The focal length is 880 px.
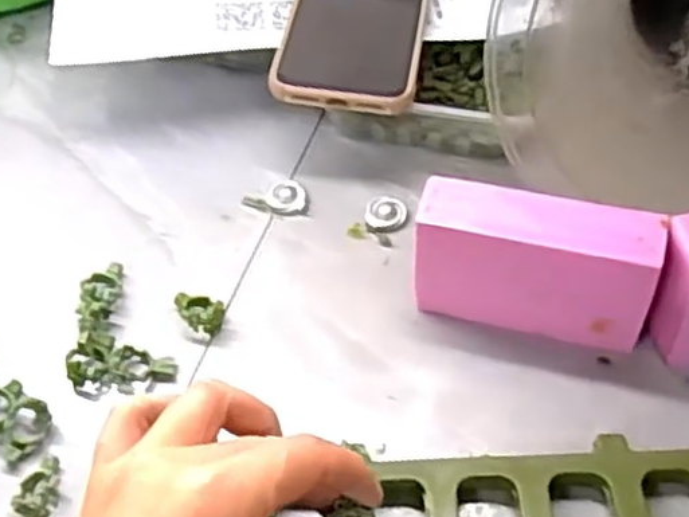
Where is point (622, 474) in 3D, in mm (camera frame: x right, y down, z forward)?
(116, 90, 372)

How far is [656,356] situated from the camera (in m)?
0.428

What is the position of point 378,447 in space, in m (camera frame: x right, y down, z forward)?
(0.015, 0.086, 0.402)

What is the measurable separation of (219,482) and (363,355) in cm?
17.0

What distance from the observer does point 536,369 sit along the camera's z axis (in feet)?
1.400

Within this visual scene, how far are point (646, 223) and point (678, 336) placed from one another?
5.5 cm

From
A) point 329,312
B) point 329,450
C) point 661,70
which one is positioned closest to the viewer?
point 329,450

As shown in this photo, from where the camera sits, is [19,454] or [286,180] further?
[286,180]

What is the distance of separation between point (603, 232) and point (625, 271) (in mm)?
20

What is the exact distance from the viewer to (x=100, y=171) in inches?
20.87

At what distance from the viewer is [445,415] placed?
0.414 m

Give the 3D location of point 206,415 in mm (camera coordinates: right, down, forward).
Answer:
(-51, 57, 323)

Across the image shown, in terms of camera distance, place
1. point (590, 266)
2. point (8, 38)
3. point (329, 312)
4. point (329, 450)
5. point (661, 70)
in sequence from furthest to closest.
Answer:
point (8, 38) → point (661, 70) → point (329, 312) → point (590, 266) → point (329, 450)

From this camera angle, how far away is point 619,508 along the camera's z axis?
1.200ft

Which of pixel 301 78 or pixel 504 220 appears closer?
pixel 504 220

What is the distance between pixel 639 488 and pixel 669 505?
23 millimetres

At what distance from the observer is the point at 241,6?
1.744 ft

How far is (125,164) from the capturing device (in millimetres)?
534

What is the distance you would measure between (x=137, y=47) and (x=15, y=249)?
5.38 inches

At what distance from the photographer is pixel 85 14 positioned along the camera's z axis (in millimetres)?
520

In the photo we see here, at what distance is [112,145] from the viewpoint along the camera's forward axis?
547 millimetres

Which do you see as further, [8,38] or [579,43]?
[8,38]

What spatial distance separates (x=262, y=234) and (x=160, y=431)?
0.630 ft
